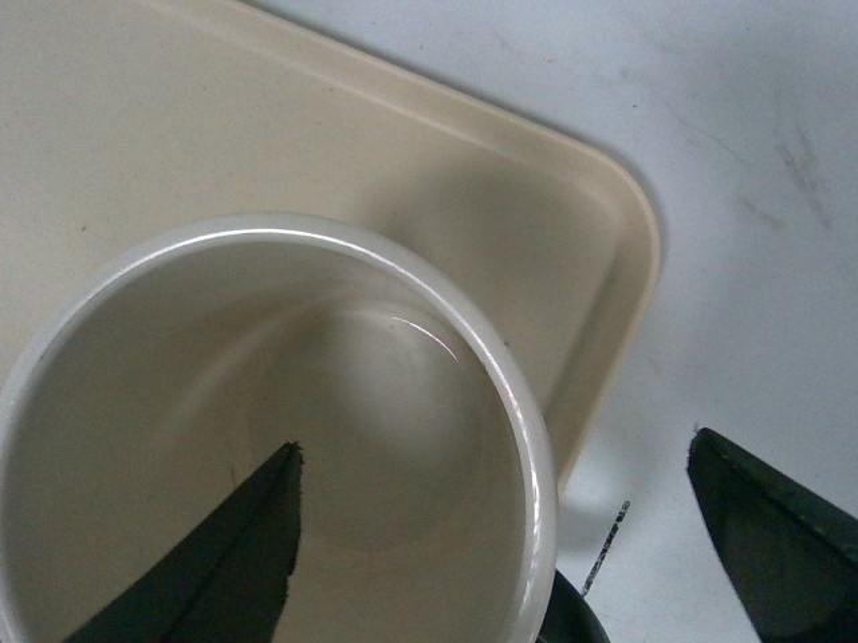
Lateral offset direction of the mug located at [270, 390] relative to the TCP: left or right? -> Going by the photo, left.
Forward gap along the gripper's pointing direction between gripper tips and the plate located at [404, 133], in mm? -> The plate located at [404, 133]: 113 mm.
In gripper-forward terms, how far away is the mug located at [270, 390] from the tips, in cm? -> 6.0 cm from the fingertips.
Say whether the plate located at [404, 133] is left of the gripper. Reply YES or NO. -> YES
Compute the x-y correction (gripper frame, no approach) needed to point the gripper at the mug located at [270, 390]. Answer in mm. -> The in-plane displacement from the gripper axis to the mug located at [270, 390] amounts to 59 mm to the left and 32 mm down.
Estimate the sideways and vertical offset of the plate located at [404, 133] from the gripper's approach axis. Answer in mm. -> It's 17 mm to the left and 37 mm up.
